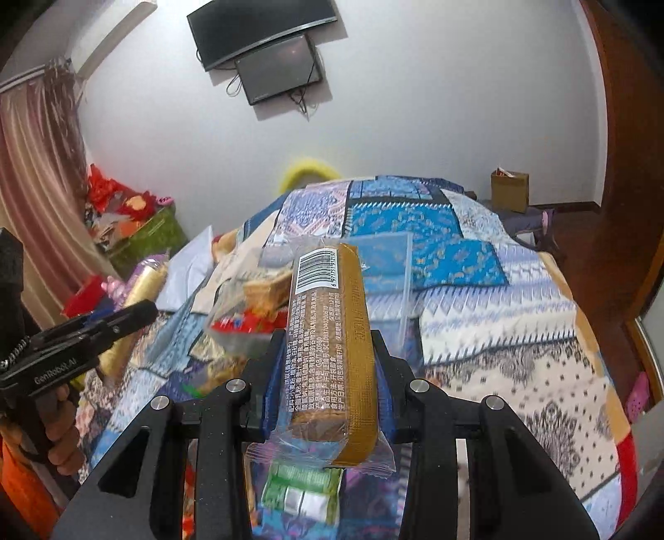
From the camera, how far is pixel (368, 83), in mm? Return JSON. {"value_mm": 988}
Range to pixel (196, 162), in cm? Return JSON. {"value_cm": 133.6}
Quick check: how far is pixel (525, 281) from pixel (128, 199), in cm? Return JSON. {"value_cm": 198.6}
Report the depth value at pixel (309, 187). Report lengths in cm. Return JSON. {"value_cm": 67.6}
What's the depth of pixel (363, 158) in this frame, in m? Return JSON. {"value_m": 1.259}
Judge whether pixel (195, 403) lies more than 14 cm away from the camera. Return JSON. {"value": false}
